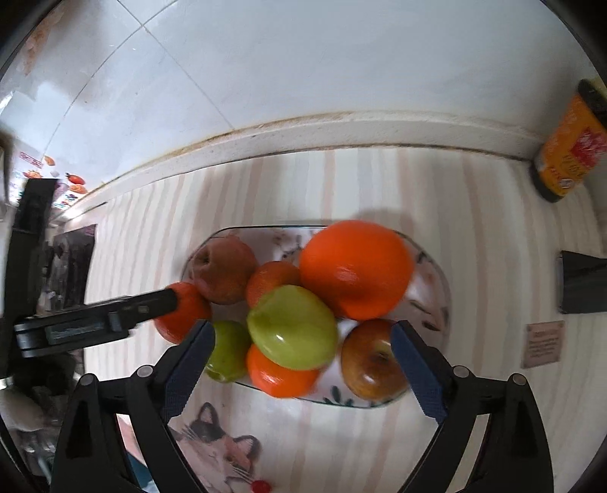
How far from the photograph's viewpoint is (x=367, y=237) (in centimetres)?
14.7

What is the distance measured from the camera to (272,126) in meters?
0.244

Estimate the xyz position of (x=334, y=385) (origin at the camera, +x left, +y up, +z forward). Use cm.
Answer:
(-2.9, -11.4, 18.7)

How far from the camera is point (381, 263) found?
0.466 feet

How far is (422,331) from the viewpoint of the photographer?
17.7 cm

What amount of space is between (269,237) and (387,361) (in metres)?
0.158

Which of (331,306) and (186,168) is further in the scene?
(186,168)

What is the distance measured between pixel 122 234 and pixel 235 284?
0.341 m

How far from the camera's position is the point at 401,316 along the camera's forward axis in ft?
0.628

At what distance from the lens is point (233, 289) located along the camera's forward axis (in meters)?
0.200

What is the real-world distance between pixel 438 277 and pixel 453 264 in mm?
42

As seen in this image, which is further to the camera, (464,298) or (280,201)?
(280,201)

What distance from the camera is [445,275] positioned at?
19.5cm

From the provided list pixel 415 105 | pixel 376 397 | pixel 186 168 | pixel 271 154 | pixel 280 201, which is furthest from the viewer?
pixel 186 168

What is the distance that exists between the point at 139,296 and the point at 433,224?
26.2 cm

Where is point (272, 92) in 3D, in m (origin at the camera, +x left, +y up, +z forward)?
(0.030, 0.171, 0.197)

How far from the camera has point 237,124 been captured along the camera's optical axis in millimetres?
248
